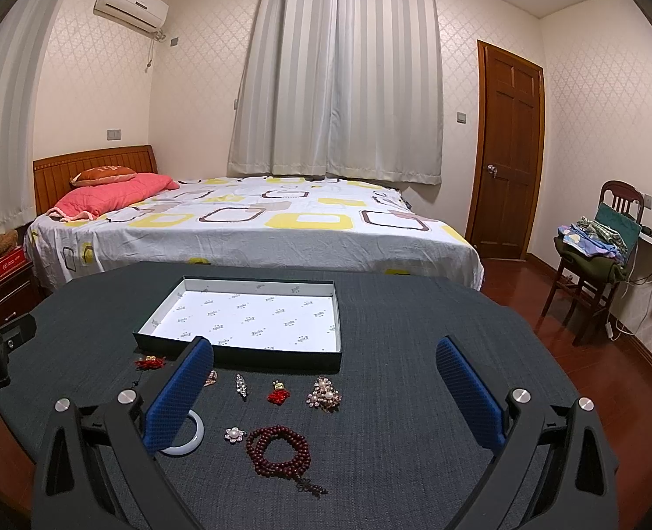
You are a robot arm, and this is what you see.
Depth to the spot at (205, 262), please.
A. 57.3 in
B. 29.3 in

B

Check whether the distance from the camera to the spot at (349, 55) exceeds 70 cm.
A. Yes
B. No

A

